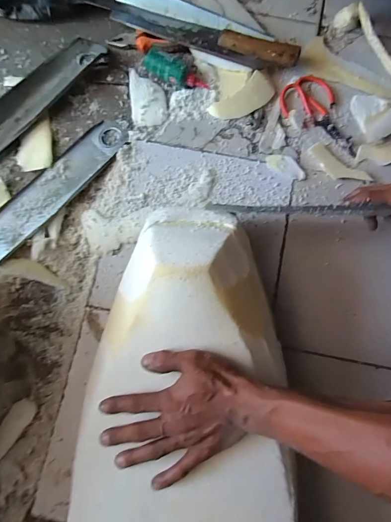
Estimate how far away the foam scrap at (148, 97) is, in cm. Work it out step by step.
Opposite edges: (133, 68), (139, 127)
Physical span ≈ 10.8 cm
Span in pixels = √((139 − 133)² + (127 − 68)²) = 59 px
Focal length ≈ 320 px
Depth = focal length × physical span ÷ span in pixels = 320 × 10.8 ÷ 59 = 58.6 cm
